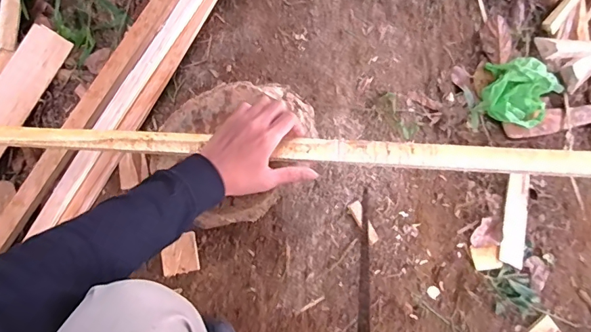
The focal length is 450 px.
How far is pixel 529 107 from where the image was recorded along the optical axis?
1.00 metres

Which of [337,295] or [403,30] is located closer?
[337,295]

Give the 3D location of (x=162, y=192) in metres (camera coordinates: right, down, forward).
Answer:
(-0.137, 0.027, 0.451)

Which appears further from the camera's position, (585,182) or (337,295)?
(585,182)

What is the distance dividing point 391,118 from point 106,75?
51.4 cm

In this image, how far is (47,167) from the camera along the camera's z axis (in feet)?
2.45

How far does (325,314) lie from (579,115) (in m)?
0.81

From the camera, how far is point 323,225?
752mm

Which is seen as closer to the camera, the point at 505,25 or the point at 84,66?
the point at 84,66

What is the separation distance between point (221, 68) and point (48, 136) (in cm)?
31.6

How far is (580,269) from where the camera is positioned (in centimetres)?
101.2

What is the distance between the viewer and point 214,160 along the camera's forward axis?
50.5 centimetres

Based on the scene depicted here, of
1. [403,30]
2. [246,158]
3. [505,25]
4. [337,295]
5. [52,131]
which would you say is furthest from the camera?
[505,25]

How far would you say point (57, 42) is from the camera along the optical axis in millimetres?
840

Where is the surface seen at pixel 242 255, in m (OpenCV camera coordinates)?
(-0.086, 0.144, 0.717)

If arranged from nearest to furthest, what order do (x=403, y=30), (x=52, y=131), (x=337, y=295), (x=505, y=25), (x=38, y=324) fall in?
(x=38, y=324) → (x=52, y=131) → (x=337, y=295) → (x=403, y=30) → (x=505, y=25)

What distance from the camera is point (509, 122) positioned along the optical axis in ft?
3.25

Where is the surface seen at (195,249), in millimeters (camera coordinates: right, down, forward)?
(-160, 131, 699)

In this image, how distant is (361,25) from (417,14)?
11.6 centimetres

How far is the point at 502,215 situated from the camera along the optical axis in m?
0.96

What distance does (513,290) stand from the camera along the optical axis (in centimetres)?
89.5

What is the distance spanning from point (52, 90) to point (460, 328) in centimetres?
90.1

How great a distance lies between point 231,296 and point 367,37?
1.697 feet
